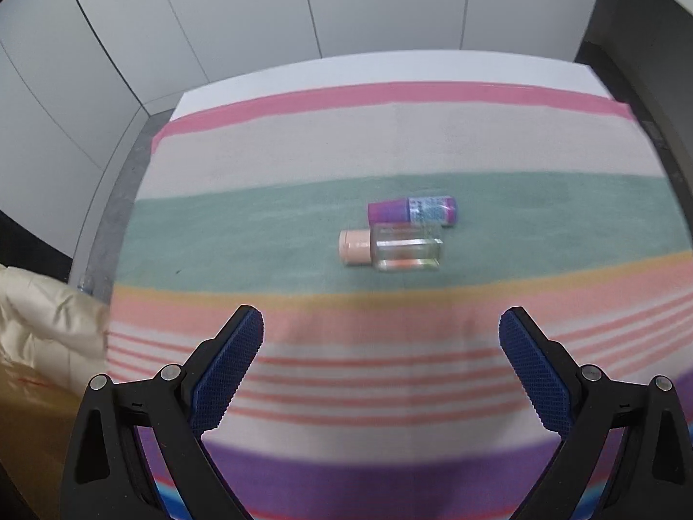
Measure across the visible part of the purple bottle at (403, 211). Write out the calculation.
True size ≈ 5.6 cm
Edge pixels: (367, 211), (456, 211)
Size in the image = 456 − 367 = 89 px
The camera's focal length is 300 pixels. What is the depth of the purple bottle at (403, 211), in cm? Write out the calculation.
Depth = focal length × true size ÷ size in the image = 300 × 5.6 ÷ 89 = 18.9 cm
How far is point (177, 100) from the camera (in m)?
0.977
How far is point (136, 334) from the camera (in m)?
0.166
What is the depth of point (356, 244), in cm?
17.1
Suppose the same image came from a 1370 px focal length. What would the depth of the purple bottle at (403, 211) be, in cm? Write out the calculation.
Depth = focal length × true size ÷ size in the image = 1370 × 5.6 ÷ 89 = 86.2 cm
